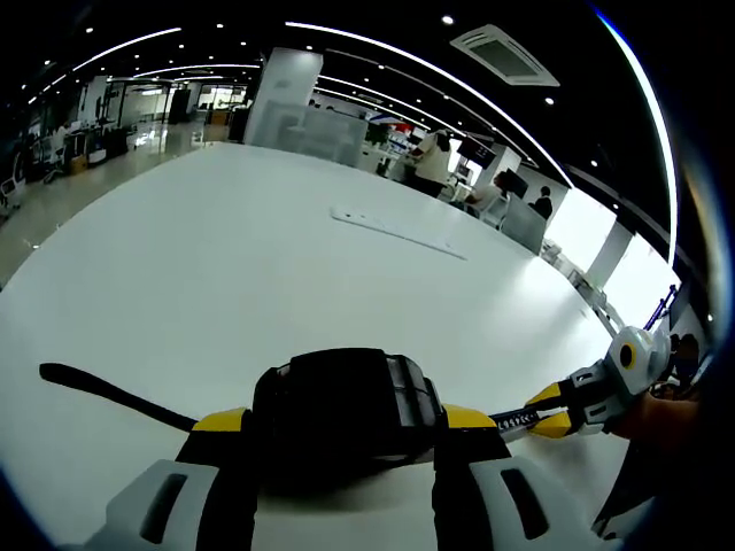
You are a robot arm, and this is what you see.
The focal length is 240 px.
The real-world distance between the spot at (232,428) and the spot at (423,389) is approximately 8cm.
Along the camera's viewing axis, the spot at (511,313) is 37cm out.
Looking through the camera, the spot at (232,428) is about 7cm away.
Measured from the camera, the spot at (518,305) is 42cm away.
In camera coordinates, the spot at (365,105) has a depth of 514cm.
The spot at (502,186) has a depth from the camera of 306cm.
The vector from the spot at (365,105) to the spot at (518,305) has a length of 693cm.
